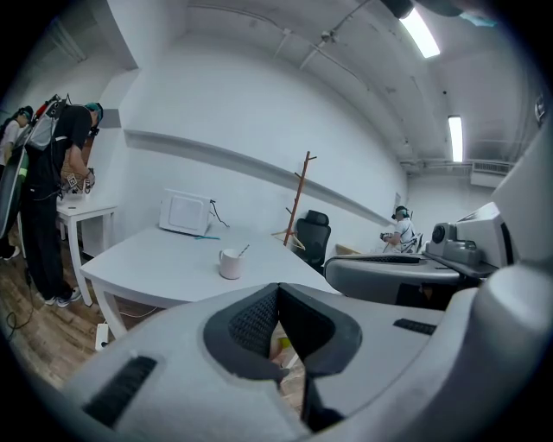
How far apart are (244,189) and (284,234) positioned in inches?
27.21

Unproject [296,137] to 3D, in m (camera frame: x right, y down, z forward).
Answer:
(0.230, -0.961, 1.361)

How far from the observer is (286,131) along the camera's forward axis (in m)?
1.304

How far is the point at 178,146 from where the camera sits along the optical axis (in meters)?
1.036

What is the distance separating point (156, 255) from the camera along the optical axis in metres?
0.409

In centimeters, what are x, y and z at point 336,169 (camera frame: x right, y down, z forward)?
(82.3, -69.9, 164.6)

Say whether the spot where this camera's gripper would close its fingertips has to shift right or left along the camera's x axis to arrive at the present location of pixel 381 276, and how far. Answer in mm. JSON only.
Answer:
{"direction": "right", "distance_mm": 60}

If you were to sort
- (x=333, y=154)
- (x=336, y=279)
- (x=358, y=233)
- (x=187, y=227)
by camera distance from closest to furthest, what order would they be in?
(x=336, y=279)
(x=187, y=227)
(x=333, y=154)
(x=358, y=233)

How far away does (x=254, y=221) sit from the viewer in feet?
4.783

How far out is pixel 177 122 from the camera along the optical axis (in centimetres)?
87.1

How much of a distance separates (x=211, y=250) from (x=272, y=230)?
98.0cm

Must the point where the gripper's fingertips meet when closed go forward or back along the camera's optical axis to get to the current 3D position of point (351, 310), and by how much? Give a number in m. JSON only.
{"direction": "back", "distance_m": 0.053}

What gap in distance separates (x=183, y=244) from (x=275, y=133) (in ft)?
4.422

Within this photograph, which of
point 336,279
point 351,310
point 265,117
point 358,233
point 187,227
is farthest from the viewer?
point 358,233

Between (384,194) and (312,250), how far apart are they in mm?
2118

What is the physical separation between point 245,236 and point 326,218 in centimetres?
111.1

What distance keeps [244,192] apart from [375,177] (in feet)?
7.778

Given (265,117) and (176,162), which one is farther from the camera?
(265,117)

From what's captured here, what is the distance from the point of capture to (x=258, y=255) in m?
0.743

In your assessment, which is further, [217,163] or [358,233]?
[358,233]

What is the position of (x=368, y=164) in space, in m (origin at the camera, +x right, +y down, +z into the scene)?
(1.616, -0.986, 1.926)

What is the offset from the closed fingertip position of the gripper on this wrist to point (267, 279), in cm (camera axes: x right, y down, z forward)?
(-4.8, 19.4, 40.5)

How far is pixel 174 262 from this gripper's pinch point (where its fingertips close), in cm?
51.7

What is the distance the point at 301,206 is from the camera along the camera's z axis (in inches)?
65.11

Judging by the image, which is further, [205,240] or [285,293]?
[205,240]

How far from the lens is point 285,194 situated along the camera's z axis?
155.6cm

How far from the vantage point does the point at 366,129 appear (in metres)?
1.815
